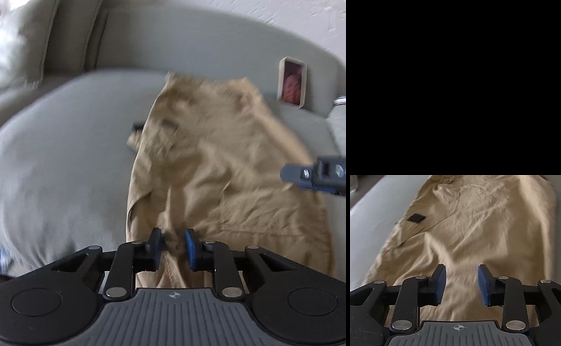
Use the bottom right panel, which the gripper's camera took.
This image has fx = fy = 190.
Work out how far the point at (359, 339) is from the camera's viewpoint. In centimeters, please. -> 5.3 cm.
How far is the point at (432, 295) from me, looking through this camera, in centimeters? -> 9.4 cm.
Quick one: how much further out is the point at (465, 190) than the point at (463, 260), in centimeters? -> 12.3 cm.
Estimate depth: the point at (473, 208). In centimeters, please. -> 29.7 cm.
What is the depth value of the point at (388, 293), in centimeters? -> 9.0 cm.
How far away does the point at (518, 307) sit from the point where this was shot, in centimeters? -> 7.2 cm.
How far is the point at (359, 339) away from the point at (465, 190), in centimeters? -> 33.9 cm.
